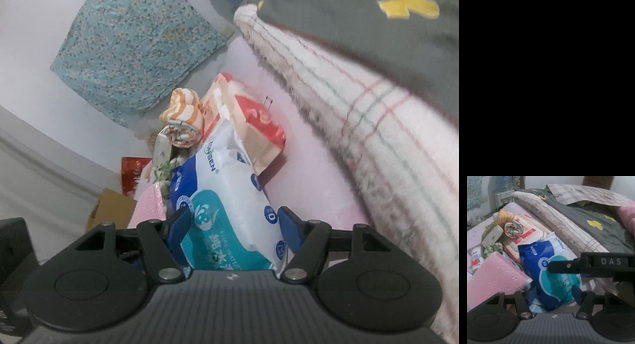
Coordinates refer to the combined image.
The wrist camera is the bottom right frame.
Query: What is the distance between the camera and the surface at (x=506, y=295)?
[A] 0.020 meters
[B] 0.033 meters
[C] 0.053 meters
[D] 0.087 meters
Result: [D] 0.087 meters
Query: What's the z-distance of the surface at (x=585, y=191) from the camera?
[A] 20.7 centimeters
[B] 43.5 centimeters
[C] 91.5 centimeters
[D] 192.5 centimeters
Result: [B] 43.5 centimeters
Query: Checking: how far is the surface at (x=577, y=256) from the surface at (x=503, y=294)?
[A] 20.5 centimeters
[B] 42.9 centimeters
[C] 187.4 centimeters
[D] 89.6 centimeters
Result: [A] 20.5 centimeters
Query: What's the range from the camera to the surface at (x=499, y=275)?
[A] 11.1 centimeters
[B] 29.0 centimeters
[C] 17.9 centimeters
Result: [A] 11.1 centimeters
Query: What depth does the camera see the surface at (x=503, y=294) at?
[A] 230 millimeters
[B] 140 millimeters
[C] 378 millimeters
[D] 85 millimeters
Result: [D] 85 millimeters
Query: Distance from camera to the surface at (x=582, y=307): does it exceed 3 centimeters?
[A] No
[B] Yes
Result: [B] Yes
